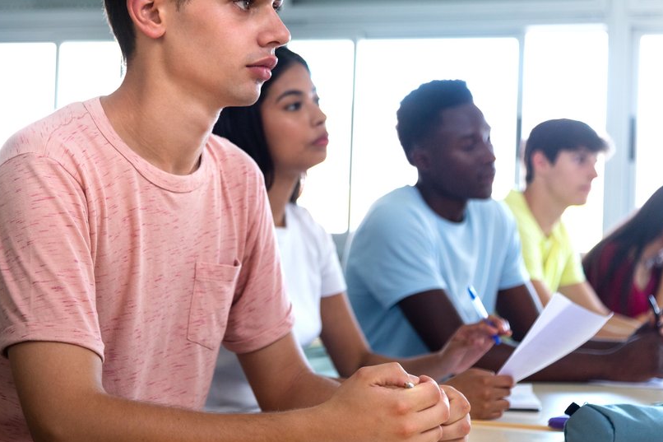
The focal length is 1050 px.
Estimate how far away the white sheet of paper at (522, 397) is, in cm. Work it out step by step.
Endpoints: (507, 399), (539, 399)
Real span ~ 5.6 cm
Span in the image = 539 - 507 = 32 px
Distance = focal length * real span / span in the image = 1050 * 5.6 / 32 = 183.8 cm
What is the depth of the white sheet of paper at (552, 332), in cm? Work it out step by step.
Endpoints: (573, 302), (516, 382)
Real span ~ 16.0 cm
Span in the image = sqrt((573 - 516)**2 + (382 - 302)**2) = 98 px
Distance = focal length * real span / span in the image = 1050 * 16.0 / 98 = 171.4 cm
